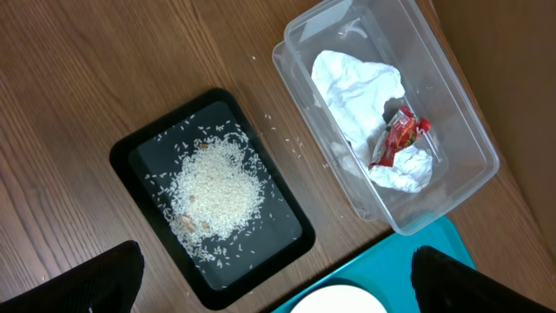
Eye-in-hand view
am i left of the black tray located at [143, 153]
No.
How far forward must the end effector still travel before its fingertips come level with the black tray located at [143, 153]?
29.8 centimetres.
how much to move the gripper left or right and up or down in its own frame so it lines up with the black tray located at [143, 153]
19.8 centimetres to the left, then 10.2 centimetres down.
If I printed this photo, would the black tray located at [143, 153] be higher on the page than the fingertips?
Yes.
